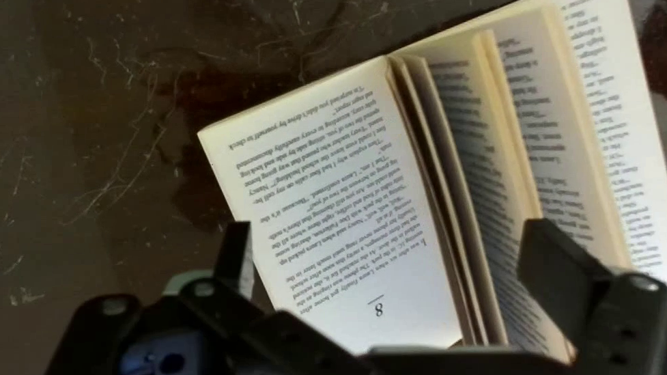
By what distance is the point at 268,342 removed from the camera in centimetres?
9.0

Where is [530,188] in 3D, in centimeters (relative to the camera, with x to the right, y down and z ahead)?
(6.8, 0.0, 18.1)

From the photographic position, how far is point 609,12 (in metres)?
0.218

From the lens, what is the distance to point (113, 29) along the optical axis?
248mm

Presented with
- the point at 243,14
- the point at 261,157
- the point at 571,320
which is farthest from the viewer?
the point at 243,14

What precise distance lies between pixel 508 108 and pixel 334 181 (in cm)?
10.1

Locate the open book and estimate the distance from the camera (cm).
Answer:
(334, 199), 25.2 cm

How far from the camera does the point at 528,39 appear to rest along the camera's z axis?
7.27 inches

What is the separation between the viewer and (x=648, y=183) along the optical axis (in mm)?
246

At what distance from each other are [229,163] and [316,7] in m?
0.103

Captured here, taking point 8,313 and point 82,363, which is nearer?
point 82,363

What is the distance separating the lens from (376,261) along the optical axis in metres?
0.268

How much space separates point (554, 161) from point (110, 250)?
22.4cm

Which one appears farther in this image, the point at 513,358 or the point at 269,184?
the point at 269,184

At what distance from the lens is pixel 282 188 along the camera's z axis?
237mm

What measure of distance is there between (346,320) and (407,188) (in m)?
0.077

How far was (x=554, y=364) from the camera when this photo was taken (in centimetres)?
9.5

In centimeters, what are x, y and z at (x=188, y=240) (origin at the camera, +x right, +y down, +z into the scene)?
(-8.2, 3.0, 27.8)
